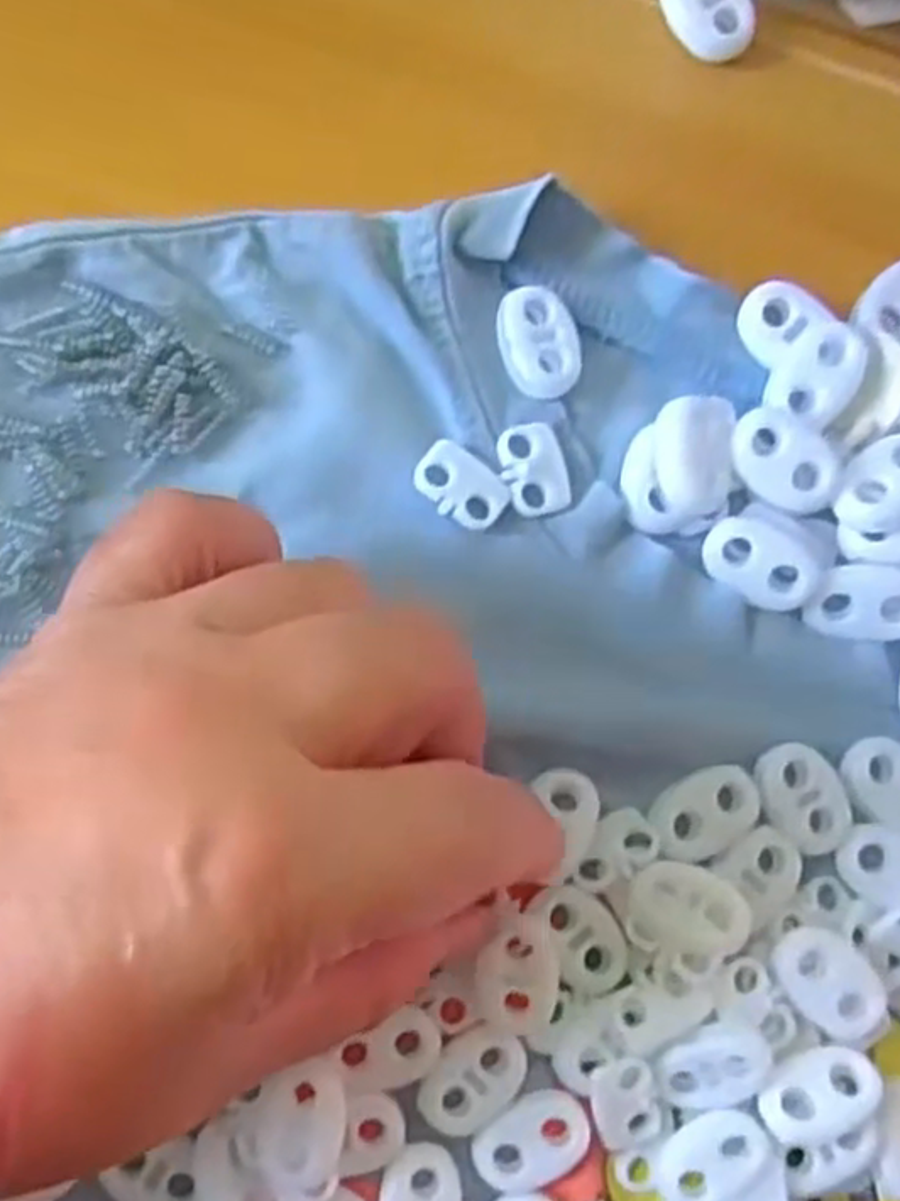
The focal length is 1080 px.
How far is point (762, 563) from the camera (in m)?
0.206
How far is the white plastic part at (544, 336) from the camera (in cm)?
21.3
